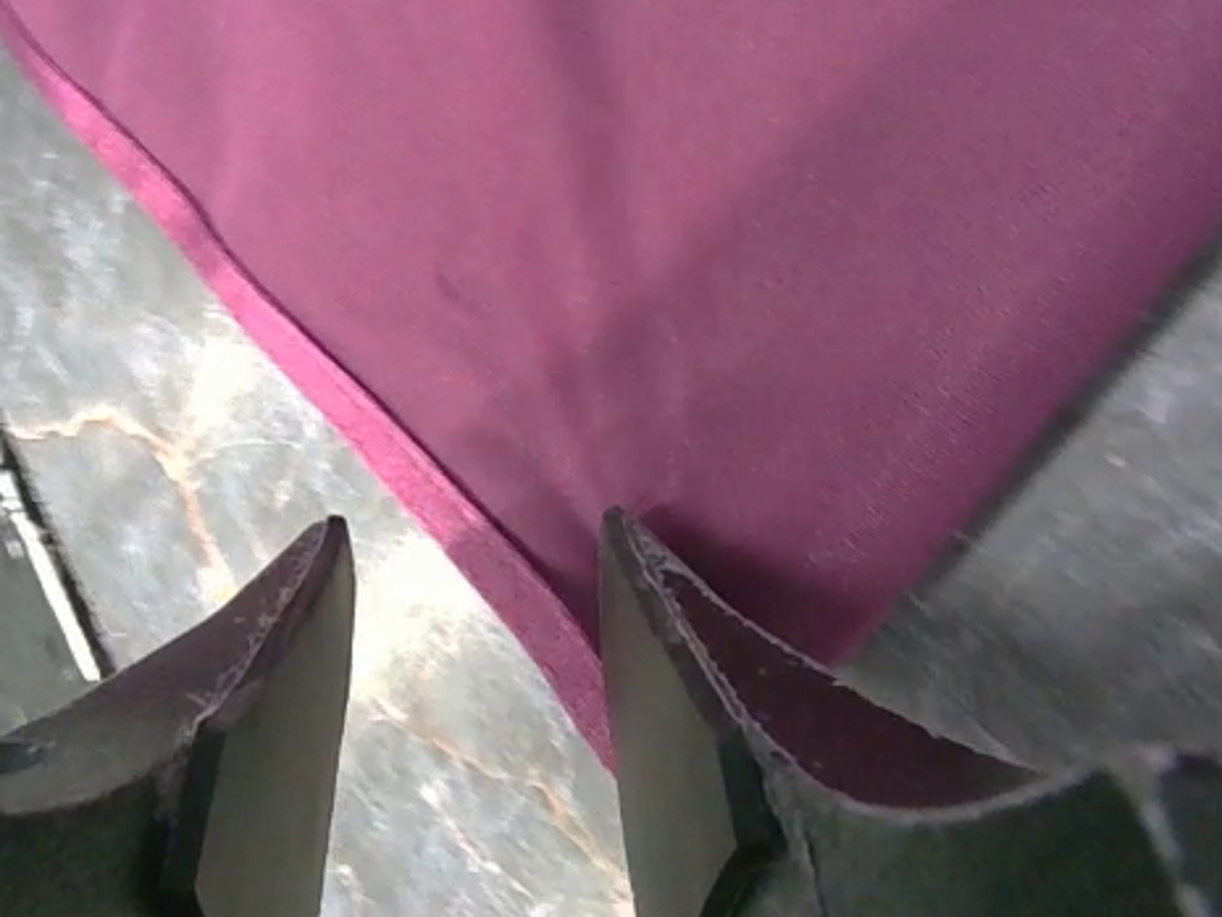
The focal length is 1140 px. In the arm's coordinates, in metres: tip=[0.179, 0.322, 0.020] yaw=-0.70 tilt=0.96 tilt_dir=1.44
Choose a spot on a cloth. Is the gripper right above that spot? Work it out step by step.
Cloth: at (692, 122)
Spot straight below the gripper: (545, 522)
Offset right in the picture ≈ 0.022 m
Offset up in the picture ≈ 0.054 m
Picture right, in the arm's axes = (cos(yaw), sin(yaw)) = (cos(-0.70), sin(-0.70)) = (0.765, -0.644)
Picture up, in the arm's axes = (-sin(yaw), cos(yaw)) = (0.644, 0.765)
Move = offset right × picture right + offset up × picture up = 0.022 × (0.765, -0.644) + 0.054 × (0.644, 0.765) = (0.052, 0.027) m
Target = tip + move = (0.179, 0.322) + (0.052, 0.027) = (0.231, 0.349) m
Length of the move = √(0.052² + 0.027²) = 0.059 m
Lined up (within 0.02 m)? 0.059 ≥ 0.02, so no
